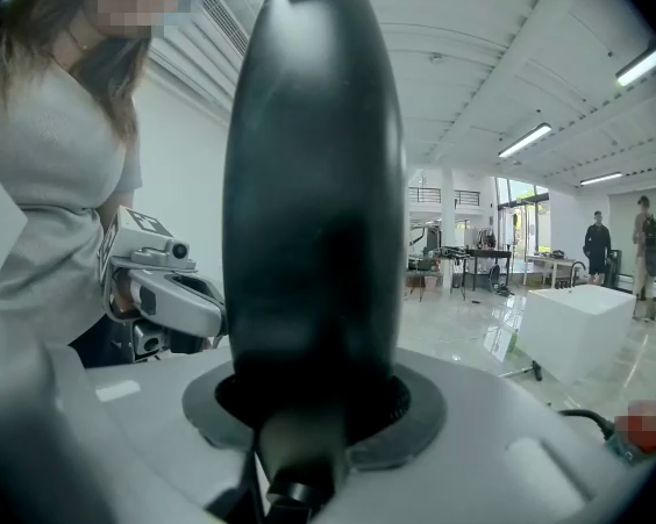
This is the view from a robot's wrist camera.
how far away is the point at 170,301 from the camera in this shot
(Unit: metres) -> 0.09
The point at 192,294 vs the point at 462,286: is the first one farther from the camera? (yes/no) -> no
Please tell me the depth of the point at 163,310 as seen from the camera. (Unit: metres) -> 0.08
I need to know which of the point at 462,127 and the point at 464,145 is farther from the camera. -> point at 464,145
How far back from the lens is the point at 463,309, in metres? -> 2.18
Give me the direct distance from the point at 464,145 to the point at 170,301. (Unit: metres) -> 4.03
